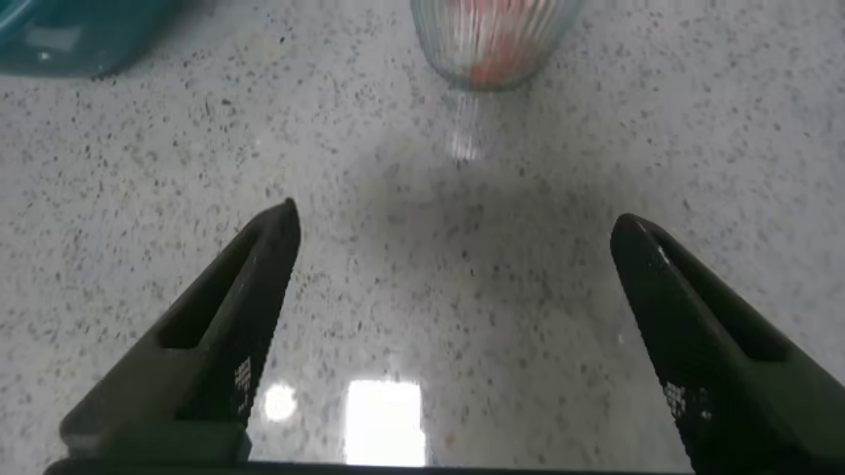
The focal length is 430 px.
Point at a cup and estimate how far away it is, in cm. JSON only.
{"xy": [495, 38], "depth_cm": 17.3}
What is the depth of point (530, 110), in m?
0.22
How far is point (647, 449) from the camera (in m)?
0.20
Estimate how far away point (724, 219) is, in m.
0.21
